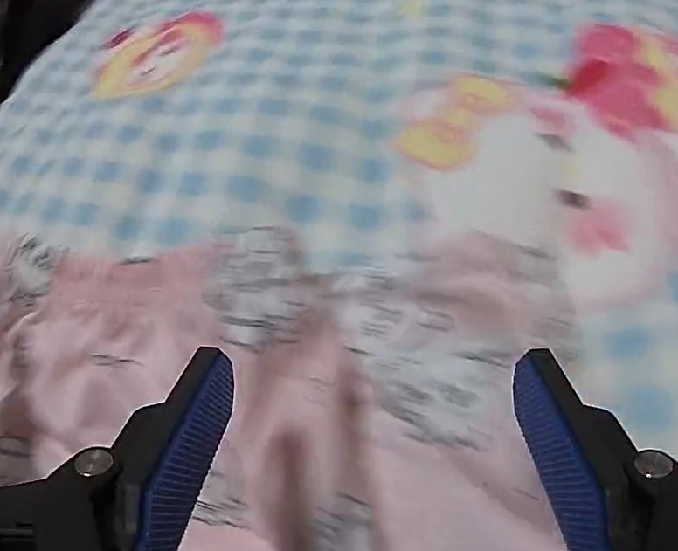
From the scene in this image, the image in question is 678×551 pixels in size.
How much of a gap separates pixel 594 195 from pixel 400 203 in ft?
0.26

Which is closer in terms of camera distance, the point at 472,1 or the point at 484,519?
the point at 484,519

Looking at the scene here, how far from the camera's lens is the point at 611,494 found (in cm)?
6.8

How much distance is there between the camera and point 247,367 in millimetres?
162

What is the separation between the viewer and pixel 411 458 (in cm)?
14.1

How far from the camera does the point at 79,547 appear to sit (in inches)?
2.36

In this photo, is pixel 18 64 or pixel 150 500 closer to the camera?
pixel 150 500

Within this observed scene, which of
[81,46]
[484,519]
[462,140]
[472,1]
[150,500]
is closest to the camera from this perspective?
[150,500]

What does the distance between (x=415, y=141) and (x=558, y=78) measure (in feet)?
0.30

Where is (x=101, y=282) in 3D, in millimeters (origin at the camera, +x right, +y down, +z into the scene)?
(-85, 4, 181)

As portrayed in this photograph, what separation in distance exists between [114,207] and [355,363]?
0.14m

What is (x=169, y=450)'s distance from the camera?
0.273 feet

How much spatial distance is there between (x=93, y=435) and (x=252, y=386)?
5.9 centimetres

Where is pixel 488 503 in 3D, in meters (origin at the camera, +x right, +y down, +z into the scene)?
(0.038, 0.061, 0.129)

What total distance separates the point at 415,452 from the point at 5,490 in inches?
4.06

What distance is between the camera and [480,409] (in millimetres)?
145

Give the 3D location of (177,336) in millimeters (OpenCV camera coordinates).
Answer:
(-52, 20, 167)

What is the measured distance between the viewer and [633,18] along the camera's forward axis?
273 mm

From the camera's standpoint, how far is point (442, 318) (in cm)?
16.7

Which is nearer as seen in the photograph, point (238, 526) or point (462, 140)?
point (238, 526)

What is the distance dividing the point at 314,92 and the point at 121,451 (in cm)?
23.3

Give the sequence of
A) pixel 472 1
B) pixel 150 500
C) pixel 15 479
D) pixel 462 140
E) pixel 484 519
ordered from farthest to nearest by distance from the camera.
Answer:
pixel 472 1 → pixel 462 140 → pixel 15 479 → pixel 484 519 → pixel 150 500

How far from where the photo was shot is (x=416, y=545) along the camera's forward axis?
0.13m
